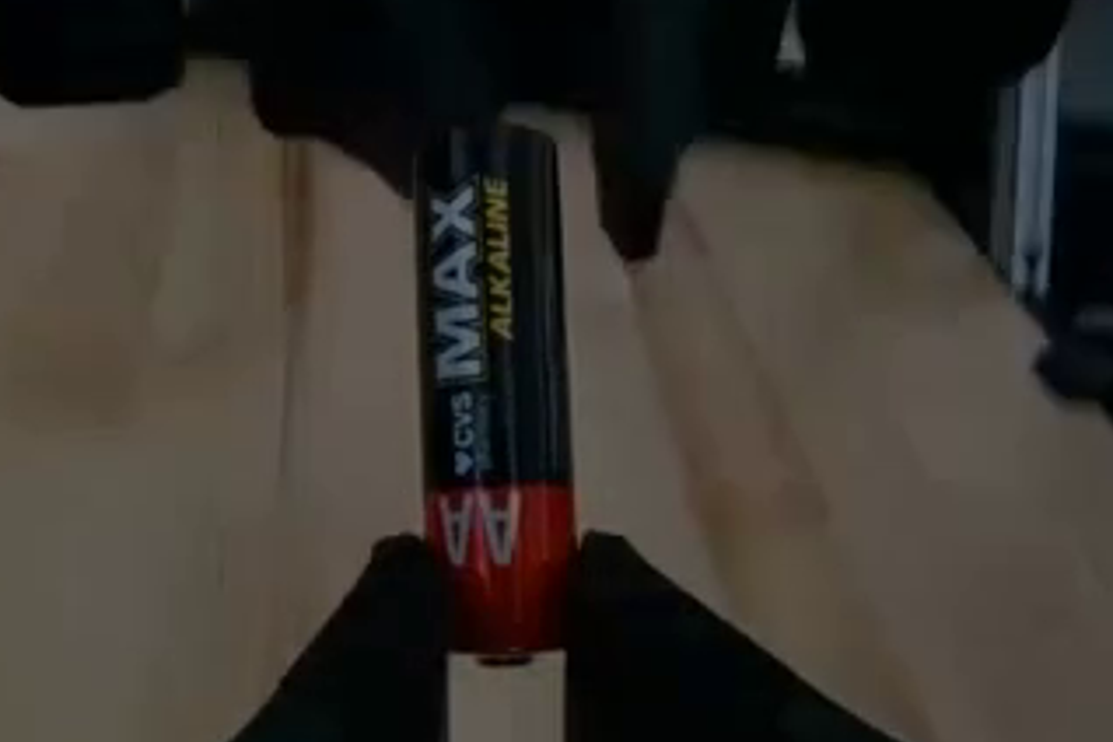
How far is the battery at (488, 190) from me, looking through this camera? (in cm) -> Looks like 9.9 centimeters.
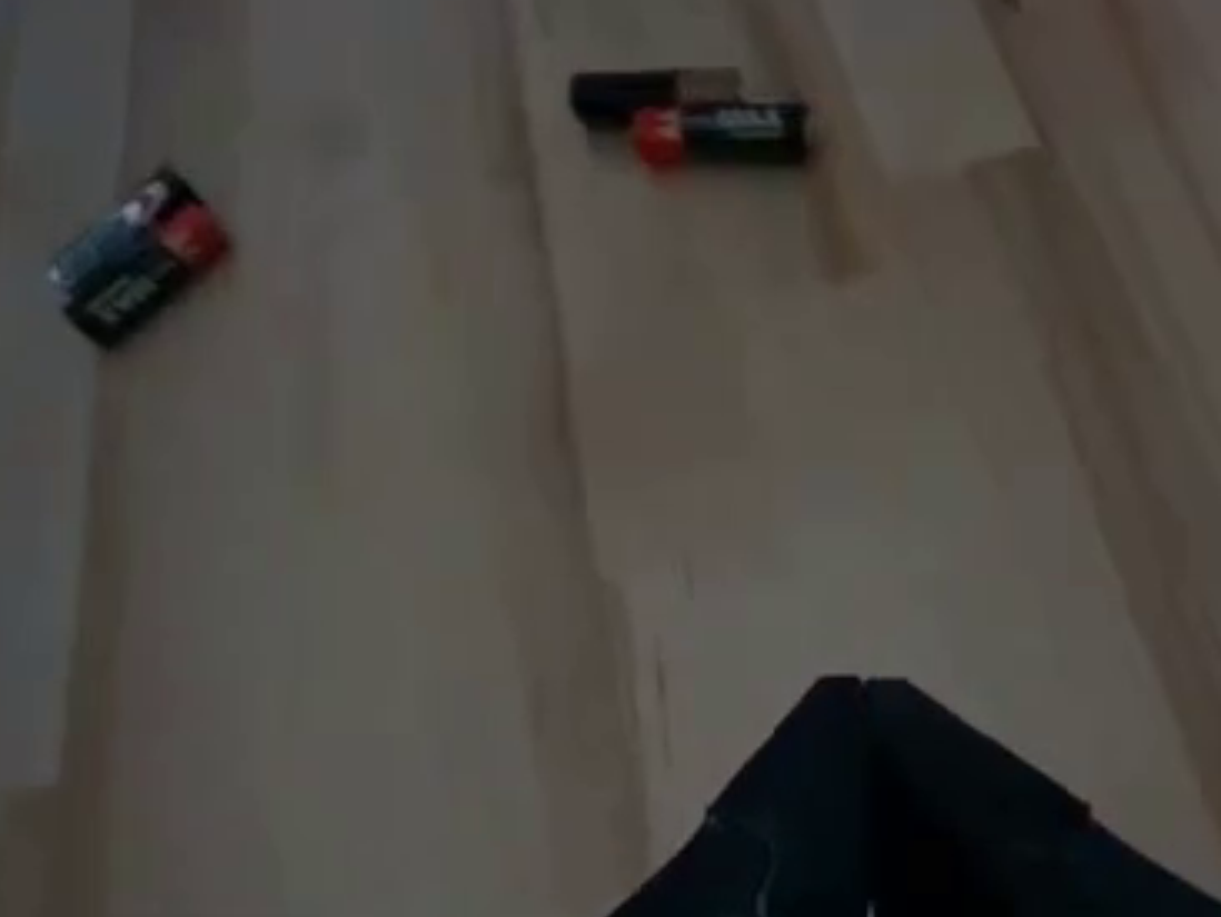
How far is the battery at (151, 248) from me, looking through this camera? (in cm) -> Looks like 31.2 centimeters.
